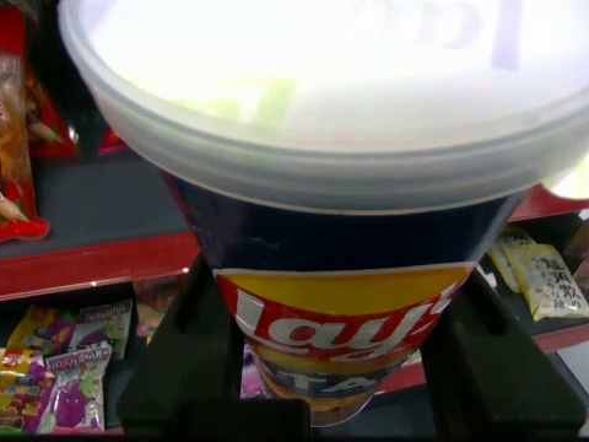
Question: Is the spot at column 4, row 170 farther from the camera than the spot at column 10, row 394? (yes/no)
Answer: No

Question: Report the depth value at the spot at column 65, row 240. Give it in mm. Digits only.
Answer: 365

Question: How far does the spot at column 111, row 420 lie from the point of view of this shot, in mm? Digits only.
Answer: 633

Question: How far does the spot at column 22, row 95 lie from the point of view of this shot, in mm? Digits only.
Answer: 435

